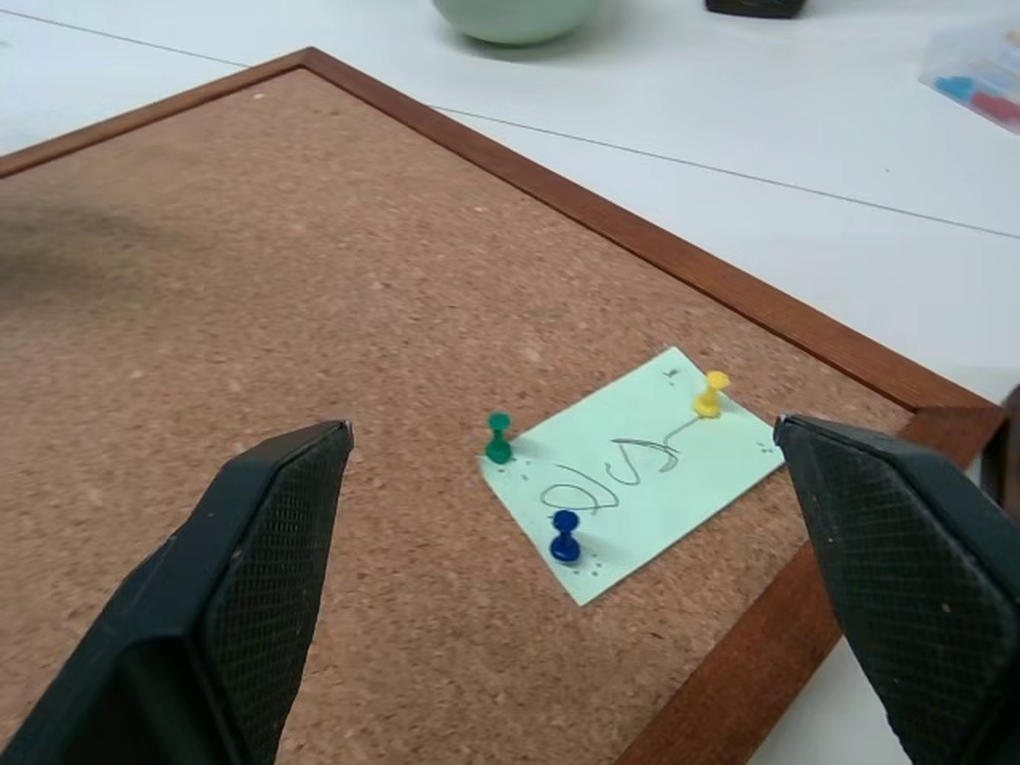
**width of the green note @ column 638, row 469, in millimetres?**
50 millimetres

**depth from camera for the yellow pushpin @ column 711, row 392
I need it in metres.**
About 0.178 metres from the camera.

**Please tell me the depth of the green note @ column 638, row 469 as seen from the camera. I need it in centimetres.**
It's roughly 17.3 centimetres from the lens.

